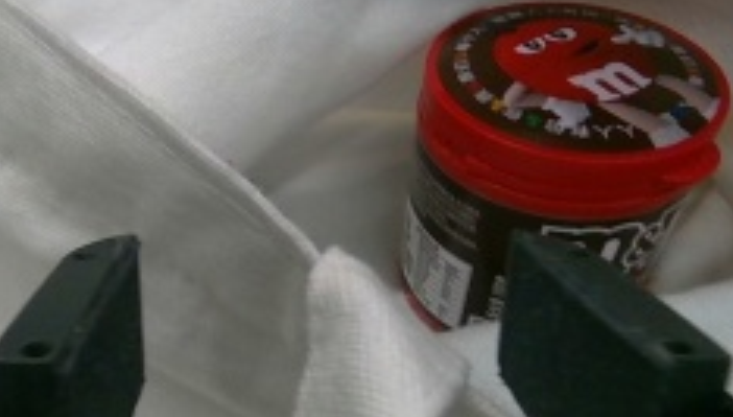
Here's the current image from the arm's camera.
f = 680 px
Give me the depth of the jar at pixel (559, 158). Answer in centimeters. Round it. 14 cm
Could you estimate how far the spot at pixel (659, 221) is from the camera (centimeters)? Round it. 16 cm
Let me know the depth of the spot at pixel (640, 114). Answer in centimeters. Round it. 15 cm
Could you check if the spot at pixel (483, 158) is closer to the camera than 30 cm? yep
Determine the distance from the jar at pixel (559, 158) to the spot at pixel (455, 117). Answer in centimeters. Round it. 2 cm
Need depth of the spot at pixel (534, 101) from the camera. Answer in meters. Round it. 0.15 m
